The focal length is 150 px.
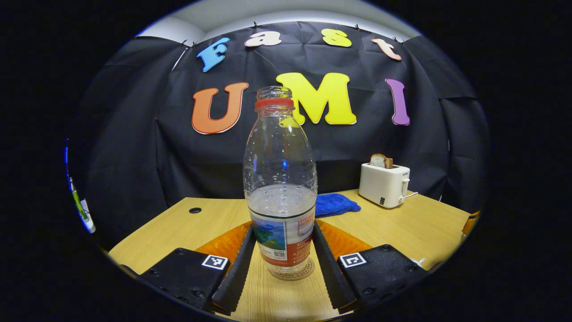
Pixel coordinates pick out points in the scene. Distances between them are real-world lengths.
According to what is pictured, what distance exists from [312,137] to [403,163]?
52.5 cm

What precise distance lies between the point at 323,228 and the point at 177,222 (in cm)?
45.0

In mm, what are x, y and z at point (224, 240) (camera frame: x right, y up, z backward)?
(-50, -70, -93)

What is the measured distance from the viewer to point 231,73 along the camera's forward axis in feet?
1.78

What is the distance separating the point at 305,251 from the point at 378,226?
0.993 feet

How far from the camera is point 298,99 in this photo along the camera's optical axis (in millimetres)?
515

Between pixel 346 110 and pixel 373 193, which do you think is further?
pixel 346 110

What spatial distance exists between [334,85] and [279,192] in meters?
0.61

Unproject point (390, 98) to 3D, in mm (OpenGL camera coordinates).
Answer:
(523, 370, -490)

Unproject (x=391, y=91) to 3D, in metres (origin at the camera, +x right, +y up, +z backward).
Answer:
(0.538, 0.416, -0.479)

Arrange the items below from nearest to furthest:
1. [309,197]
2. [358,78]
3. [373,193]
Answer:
[309,197] → [373,193] → [358,78]

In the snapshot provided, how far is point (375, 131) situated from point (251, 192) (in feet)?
2.00

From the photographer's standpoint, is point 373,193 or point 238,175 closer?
point 373,193

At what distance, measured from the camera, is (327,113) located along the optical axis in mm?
512

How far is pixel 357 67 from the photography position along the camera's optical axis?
1.602ft

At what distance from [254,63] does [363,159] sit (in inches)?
28.51

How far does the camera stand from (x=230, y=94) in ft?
1.78

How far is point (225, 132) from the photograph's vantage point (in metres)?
0.55

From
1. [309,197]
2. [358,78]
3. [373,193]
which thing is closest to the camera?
[309,197]

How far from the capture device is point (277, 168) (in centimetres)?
8.9

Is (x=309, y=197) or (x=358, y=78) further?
(x=358, y=78)

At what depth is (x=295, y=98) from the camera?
0.52m

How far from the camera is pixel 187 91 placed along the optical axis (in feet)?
1.74
